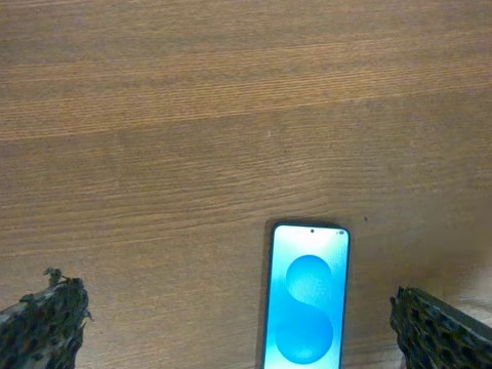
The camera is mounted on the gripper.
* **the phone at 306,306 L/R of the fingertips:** right
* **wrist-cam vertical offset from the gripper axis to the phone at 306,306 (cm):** down: 17.2
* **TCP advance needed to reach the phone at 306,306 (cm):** 16.2
